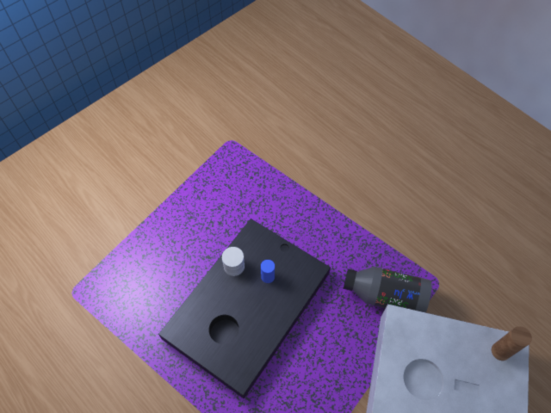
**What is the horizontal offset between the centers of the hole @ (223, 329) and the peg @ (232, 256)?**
roughly 0.095 m

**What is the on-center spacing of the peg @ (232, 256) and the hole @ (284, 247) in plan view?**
roughly 0.080 m

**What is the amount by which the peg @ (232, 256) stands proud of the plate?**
roughly 0.035 m

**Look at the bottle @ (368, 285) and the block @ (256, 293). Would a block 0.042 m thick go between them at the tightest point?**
no

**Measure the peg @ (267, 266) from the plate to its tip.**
roughly 0.039 m

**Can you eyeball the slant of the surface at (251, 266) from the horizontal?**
roughly 0 degrees

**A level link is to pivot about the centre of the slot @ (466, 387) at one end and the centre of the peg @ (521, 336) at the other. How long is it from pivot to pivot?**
roughly 0.069 m

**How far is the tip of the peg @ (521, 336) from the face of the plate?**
roughly 0.069 m

